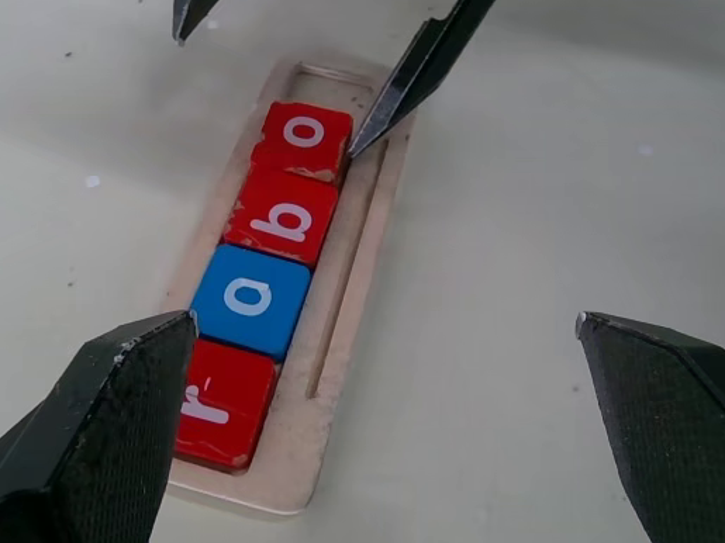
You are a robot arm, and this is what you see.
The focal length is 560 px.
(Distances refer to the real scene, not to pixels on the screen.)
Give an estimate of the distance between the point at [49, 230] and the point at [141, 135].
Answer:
Around 50 millimeters
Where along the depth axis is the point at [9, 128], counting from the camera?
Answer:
Around 202 millimeters
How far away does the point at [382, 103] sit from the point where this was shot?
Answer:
Around 196 millimeters
